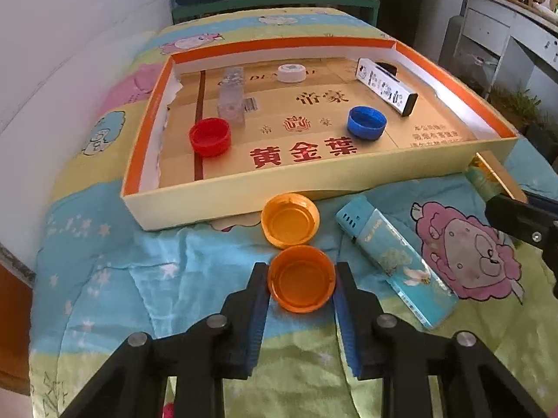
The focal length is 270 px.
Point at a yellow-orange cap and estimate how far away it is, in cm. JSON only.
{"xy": [291, 219], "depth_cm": 14.5}
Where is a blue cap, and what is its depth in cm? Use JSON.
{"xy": [367, 122], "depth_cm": 20.6}
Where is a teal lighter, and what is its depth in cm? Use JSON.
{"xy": [392, 258], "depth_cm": 12.7}
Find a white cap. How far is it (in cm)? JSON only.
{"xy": [291, 73], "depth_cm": 24.7}
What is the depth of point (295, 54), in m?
0.30
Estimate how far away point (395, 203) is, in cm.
16.1
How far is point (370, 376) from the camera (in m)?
0.06
